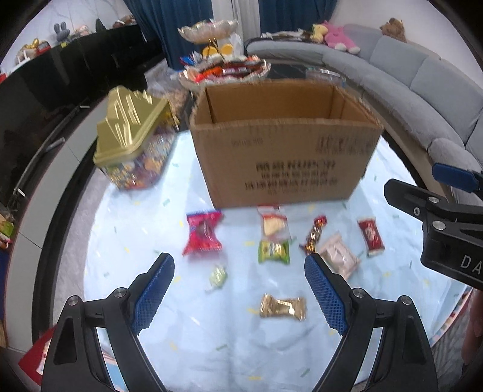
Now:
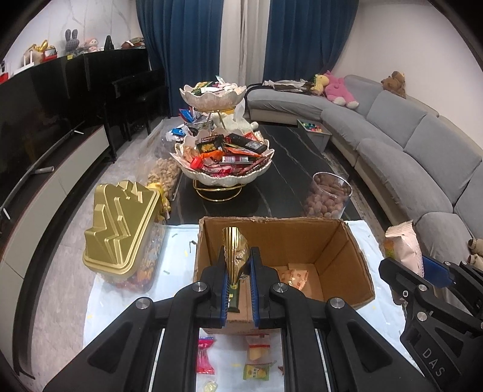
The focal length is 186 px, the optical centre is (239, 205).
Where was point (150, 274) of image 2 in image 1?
[159, 167]
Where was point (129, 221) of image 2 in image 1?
[139, 113]
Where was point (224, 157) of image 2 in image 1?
[224, 70]
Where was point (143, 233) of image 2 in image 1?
[152, 124]
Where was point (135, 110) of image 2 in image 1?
[137, 78]
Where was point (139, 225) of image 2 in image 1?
[148, 117]
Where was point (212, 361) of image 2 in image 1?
[221, 242]
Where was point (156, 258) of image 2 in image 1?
[165, 156]
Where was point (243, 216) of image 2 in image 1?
[249, 118]
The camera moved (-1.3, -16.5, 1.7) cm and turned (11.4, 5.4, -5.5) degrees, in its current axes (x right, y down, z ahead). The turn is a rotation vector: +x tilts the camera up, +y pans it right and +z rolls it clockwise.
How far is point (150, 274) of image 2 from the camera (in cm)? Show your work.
Same point in image 1: (159, 167)
Lens distortion: too large to triangulate
Estimated depth ≈ 32.4 cm
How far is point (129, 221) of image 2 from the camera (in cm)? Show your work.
Same point in image 1: (139, 113)
Lens distortion: too large to triangulate
Estimated depth ≈ 28.4 cm
